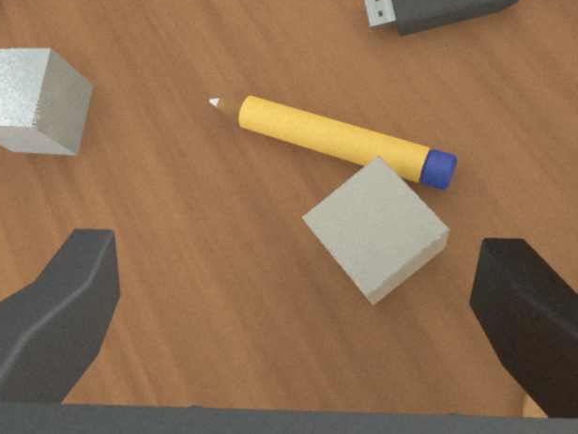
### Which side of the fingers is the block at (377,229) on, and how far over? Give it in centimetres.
Right by 2 cm

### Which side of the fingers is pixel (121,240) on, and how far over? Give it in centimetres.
Left by 6 cm

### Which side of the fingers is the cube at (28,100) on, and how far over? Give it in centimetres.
Left by 9 cm

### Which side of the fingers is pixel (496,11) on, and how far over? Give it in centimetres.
Right by 7 cm

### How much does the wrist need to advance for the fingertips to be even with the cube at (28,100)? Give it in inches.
3 in

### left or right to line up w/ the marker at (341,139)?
Right

